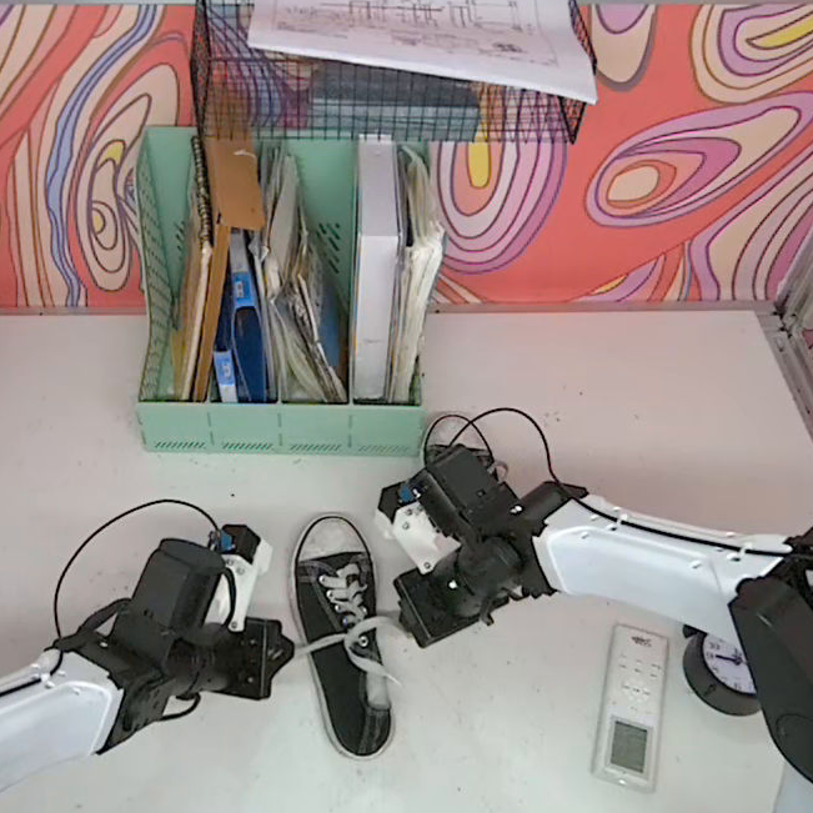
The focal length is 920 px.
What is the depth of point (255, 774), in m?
0.851
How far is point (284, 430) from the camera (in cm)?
104.4
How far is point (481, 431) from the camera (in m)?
1.060
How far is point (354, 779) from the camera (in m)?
0.847
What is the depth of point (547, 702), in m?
0.894
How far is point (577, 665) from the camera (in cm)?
92.0
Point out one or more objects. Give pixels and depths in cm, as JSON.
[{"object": "white book in organizer", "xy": [367, 384], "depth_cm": 110.1}, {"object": "white remote control", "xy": [627, 726], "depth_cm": 85.8}, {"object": "green perforated file organizer", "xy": [165, 423], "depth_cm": 104.0}]
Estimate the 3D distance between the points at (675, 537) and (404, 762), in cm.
40.2
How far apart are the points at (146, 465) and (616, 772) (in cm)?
58.9
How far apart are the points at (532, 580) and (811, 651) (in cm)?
22.4
